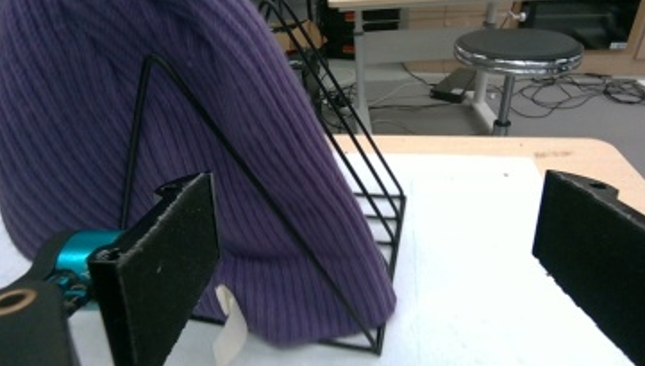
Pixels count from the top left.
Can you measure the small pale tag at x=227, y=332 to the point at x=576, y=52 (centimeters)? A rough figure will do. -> about 104 centimeters
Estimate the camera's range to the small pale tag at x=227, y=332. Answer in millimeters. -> about 228 millimeters
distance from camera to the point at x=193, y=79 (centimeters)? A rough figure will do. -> about 18 centimeters
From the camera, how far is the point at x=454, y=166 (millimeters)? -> about 399 millimeters
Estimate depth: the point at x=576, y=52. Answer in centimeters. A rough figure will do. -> about 91 centimeters
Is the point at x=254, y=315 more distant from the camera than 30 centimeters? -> no
